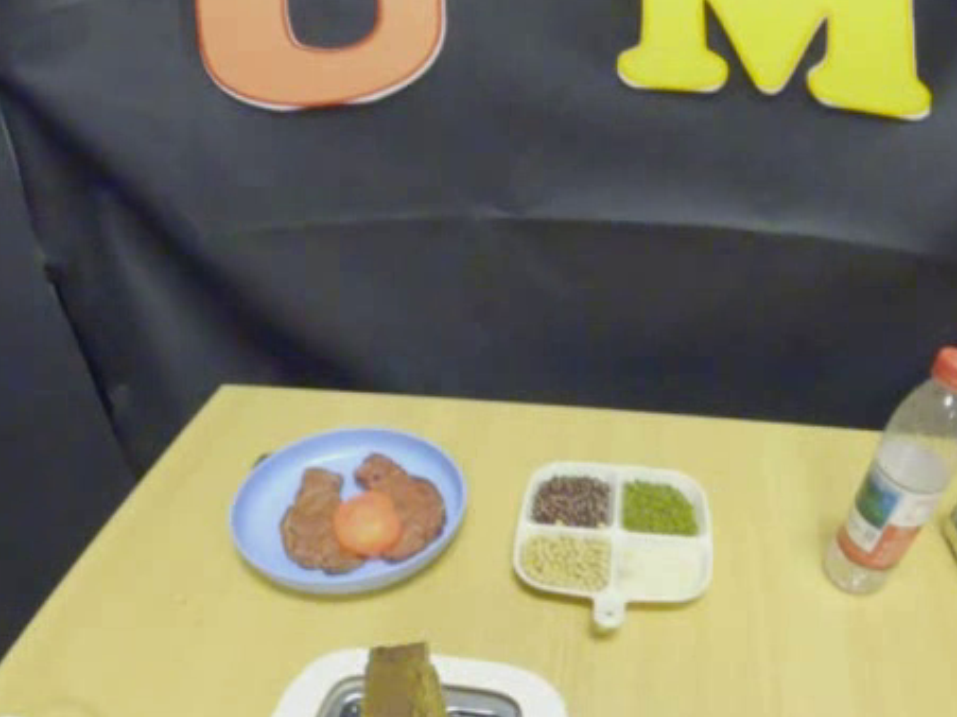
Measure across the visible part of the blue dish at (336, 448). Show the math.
True span: about 20.2 cm
Edges: (230, 512), (463, 512)
Span in the image = 463 - 230 = 233 px
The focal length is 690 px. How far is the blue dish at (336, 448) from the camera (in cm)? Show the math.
Distance = focal length * true span / span in the image = 690 * 20.2 / 233 = 59.8 cm
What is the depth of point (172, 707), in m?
0.431
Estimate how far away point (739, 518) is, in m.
0.555
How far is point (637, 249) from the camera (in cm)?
70.7
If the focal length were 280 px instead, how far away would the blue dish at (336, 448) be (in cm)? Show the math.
Distance = focal length * true span / span in the image = 280 * 20.2 / 233 = 24.3 cm
